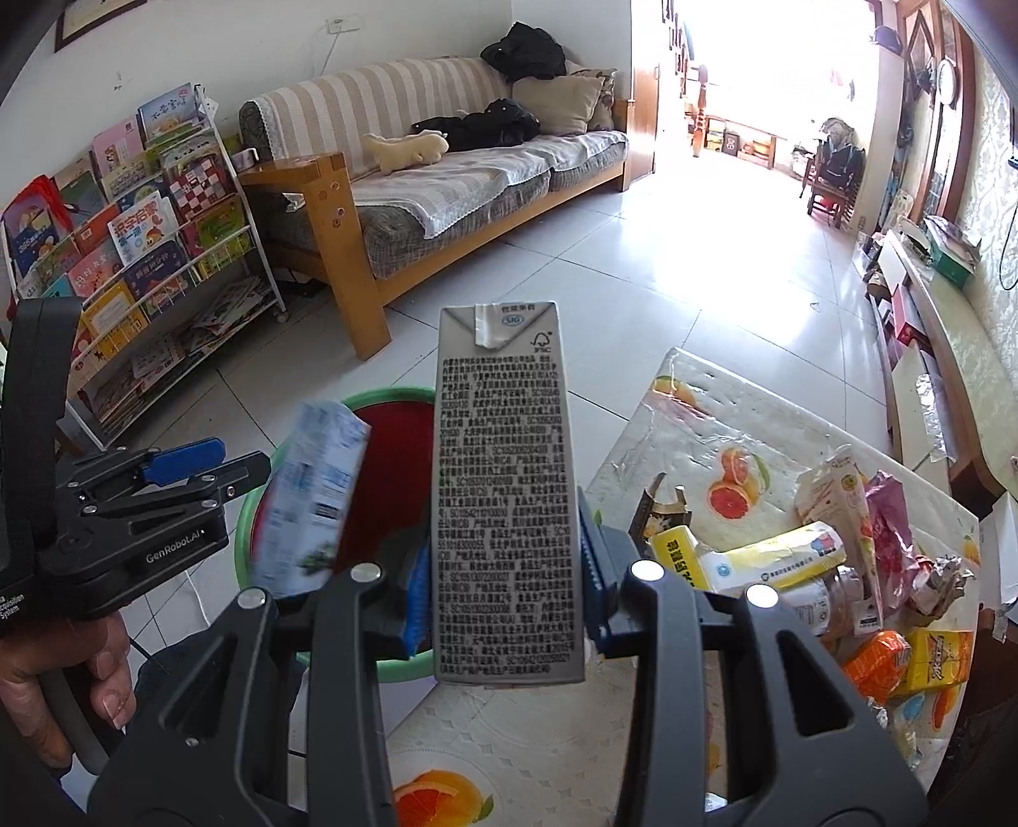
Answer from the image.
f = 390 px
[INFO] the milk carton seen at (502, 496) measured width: 3.5 cm
